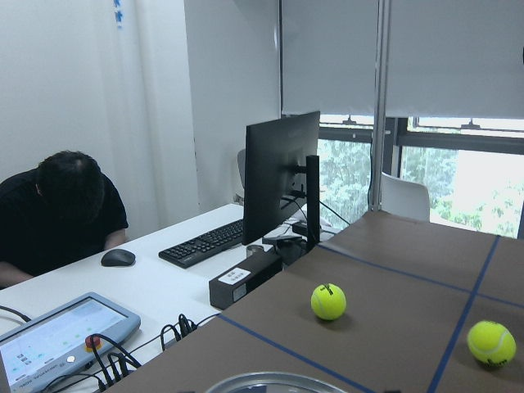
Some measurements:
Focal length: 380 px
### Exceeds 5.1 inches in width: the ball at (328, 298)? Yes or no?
No

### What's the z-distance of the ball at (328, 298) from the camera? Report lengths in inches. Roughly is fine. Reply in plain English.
Approximately 29 inches.

